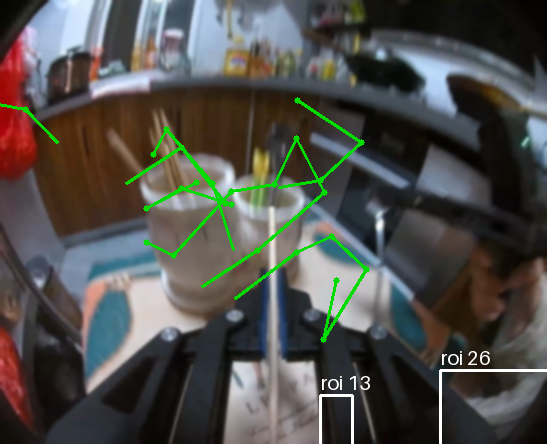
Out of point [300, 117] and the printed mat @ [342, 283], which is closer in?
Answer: The closer one is the printed mat @ [342, 283].
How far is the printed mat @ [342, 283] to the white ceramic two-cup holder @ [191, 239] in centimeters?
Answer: Around 22.1 centimeters.
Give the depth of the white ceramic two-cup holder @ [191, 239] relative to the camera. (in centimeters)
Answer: Roughly 15.8 centimeters.
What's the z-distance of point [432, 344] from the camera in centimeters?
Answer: Depth: 19.3 centimeters.
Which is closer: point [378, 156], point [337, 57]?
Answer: Looks like point [378, 156].
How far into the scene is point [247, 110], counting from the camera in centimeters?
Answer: 95.1 centimeters, roughly.
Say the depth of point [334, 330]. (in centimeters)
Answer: Close to 6.8 centimeters.
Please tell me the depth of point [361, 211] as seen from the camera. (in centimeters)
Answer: It's about 55.4 centimeters away.
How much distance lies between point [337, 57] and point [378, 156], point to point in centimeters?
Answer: Roughly 98.5 centimeters in a straight line.
